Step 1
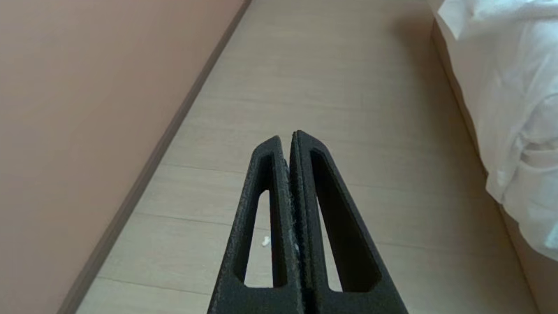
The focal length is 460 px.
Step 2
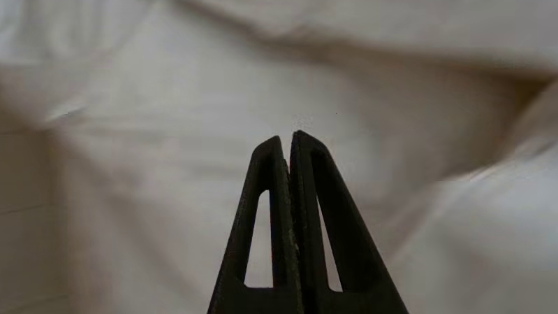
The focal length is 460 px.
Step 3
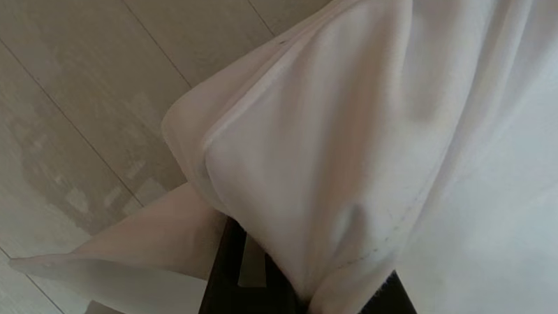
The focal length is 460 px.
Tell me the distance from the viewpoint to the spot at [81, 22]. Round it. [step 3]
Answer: Approximately 0.7 metres.
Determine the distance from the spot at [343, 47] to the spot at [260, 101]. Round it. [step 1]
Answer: Approximately 0.5 metres.
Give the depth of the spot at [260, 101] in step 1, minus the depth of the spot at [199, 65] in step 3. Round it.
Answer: 0.7 metres.
